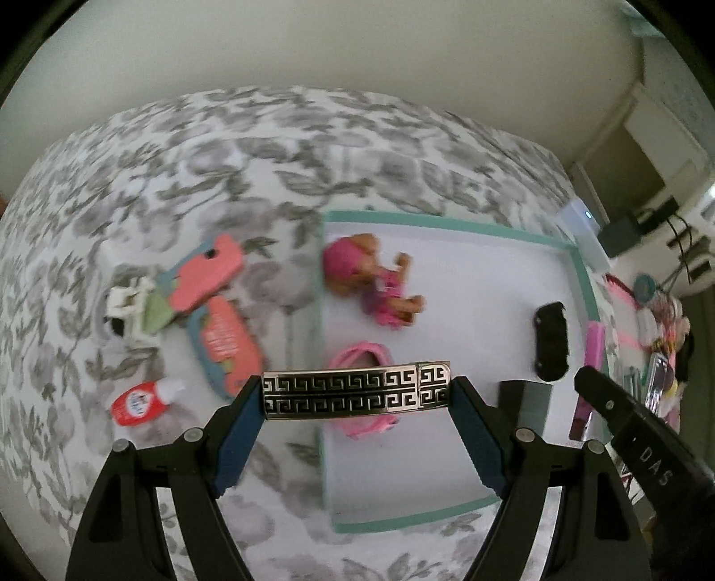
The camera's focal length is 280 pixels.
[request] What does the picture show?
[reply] A robot gripper holds a dark, metallic-patterned object above a tray of small items on a flowery cloth.
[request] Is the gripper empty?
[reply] No, it's holding something.
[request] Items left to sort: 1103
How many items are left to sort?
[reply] 1103 items
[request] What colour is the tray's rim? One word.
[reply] Teal
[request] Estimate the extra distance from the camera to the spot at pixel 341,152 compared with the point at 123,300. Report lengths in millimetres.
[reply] By about 110 mm.
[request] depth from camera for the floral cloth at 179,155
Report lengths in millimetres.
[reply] It's 246 mm away.
